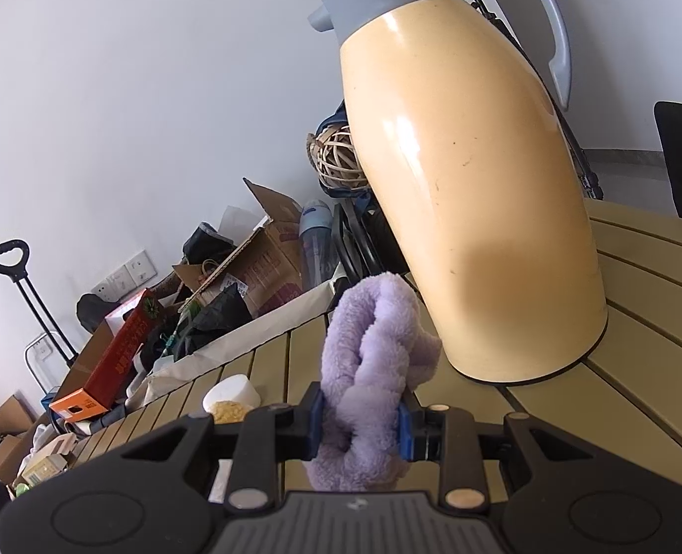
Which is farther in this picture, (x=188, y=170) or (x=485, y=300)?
(x=188, y=170)

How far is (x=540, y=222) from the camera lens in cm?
18.4

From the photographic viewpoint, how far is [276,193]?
837mm

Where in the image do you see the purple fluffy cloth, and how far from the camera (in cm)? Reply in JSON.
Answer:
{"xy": [368, 368], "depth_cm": 12.1}

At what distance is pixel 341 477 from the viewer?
10.8cm

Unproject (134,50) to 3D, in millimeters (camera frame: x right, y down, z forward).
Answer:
(-657, -726, 866)

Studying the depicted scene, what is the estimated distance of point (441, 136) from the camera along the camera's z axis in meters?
0.178

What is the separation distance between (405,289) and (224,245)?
84.8 cm

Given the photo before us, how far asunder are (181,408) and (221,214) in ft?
2.261

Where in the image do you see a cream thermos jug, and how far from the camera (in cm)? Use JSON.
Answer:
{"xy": [462, 184], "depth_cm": 18.4}

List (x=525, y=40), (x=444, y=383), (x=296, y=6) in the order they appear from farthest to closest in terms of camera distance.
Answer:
(x=525, y=40) → (x=296, y=6) → (x=444, y=383)

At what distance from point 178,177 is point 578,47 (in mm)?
2314

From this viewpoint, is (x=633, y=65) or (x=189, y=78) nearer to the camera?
(x=189, y=78)

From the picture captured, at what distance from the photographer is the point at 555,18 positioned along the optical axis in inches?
5.90

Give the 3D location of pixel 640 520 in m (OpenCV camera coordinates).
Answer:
(0.050, 0.040, 0.035)

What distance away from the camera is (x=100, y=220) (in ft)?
3.260

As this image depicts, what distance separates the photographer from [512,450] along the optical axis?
73 millimetres

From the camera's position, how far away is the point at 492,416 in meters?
0.213

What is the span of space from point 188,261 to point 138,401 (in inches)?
15.60
